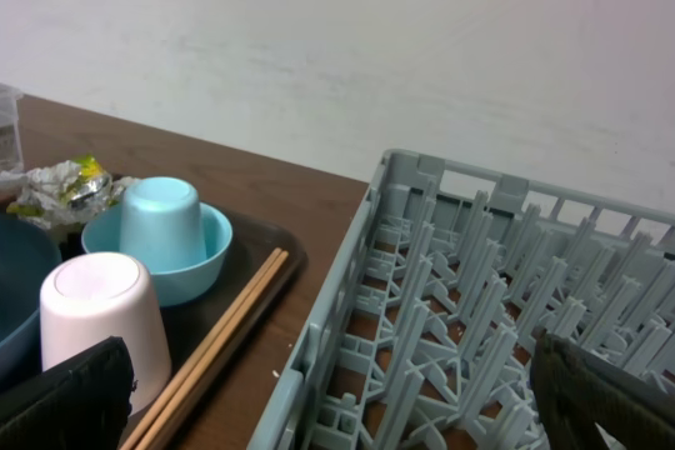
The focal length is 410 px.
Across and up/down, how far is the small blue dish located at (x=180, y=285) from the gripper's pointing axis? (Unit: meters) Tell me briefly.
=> Go 0.113 m left and 0.106 m down.
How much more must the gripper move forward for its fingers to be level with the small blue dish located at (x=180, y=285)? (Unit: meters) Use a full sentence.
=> The approach-axis offset between the TCP and the small blue dish located at (x=180, y=285) is 0.197 m.
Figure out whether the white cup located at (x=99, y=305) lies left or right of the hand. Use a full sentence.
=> Relative to the end effector, the white cup located at (x=99, y=305) falls on the left.
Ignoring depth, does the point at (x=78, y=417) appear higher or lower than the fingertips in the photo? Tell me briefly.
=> In the photo, the point at (x=78, y=417) appears lower than the fingertips.
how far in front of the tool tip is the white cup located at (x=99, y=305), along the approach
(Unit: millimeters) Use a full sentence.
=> In the pointing direction, the distance still to close between the jaws and the white cup located at (x=99, y=305) is 102 mm.
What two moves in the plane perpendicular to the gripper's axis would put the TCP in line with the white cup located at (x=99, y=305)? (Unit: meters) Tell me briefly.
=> The gripper should go 0.118 m left and 0.056 m down.
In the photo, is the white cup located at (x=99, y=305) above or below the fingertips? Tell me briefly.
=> The white cup located at (x=99, y=305) appears above the fingertips in the photo.
